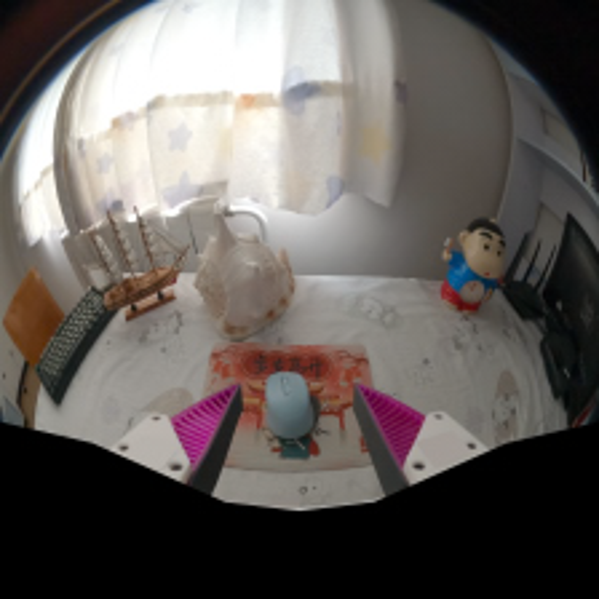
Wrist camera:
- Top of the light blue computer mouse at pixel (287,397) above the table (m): 0.055
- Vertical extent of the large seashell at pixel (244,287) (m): 0.139
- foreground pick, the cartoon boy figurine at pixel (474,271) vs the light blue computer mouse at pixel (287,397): light blue computer mouse
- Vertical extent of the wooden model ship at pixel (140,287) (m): 0.179
